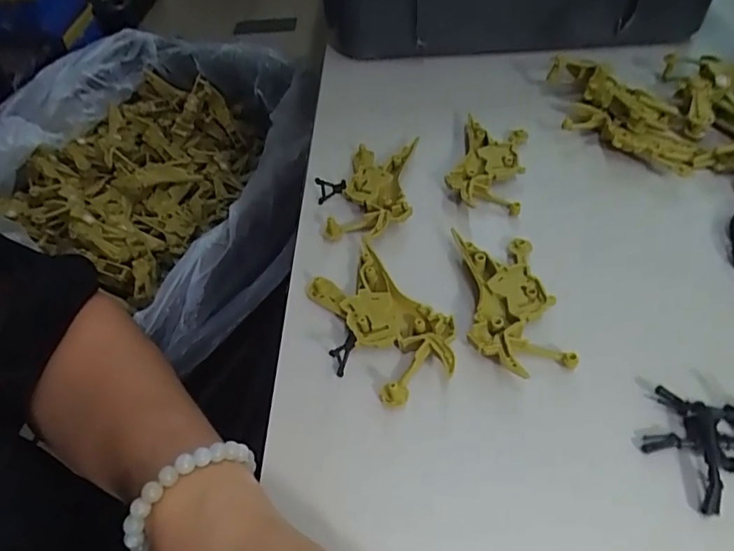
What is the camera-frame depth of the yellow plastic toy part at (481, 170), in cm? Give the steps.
Edges: (518, 129), (495, 204)
True size across the view ≈ 5.5 cm
Apparent size = √((518 - 495)² + (204 - 129)²) = 78 px
Focal length ≈ 540 px
Depth = focal length · true size / apparent size = 540 · 5.5 / 78 = 38.1 cm
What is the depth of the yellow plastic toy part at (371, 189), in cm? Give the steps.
Edges: (367, 148), (367, 237)
True size across the view ≈ 6.1 cm
Apparent size = 237 - 148 = 89 px
Depth = focal length · true size / apparent size = 540 · 6.1 / 89 = 37.0 cm
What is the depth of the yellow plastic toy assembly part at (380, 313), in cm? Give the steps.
Edges: (361, 246), (452, 375)
True size across the view ≈ 8.7 cm
Apparent size = √((452 - 361)² + (375 - 246)²) = 158 px
Depth = focal length · true size / apparent size = 540 · 8.7 / 158 = 29.7 cm
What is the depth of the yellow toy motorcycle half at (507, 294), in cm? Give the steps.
Edges: (451, 229), (573, 368)
True size across the view ≈ 10.3 cm
Apparent size = √((573 - 451)² + (368 - 229)²) = 185 px
Depth = focal length · true size / apparent size = 540 · 10.3 / 185 = 30.1 cm
